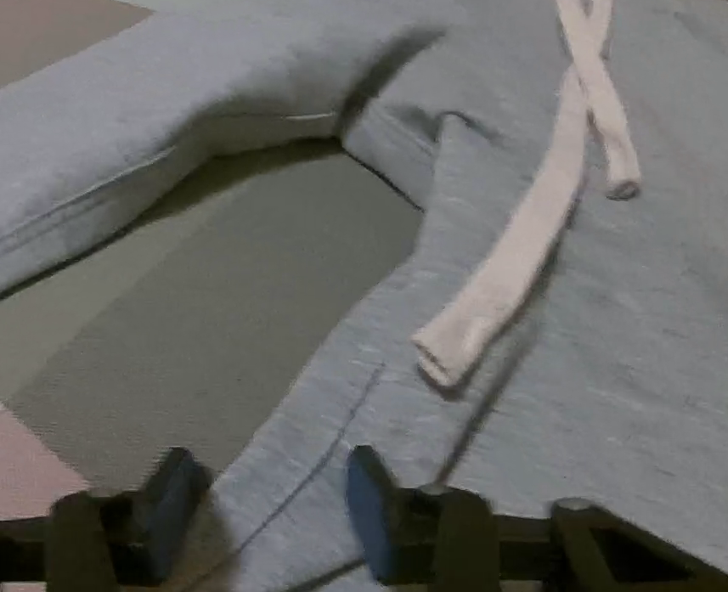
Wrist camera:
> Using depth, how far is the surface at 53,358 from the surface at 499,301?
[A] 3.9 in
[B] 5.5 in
B
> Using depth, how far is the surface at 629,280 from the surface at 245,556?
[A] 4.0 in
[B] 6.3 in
B
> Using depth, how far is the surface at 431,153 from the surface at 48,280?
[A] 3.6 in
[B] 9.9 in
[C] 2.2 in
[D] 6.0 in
D
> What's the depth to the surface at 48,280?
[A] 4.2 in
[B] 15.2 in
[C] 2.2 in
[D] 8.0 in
D
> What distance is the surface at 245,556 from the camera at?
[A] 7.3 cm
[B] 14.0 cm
B
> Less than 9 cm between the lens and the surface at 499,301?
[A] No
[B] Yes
A
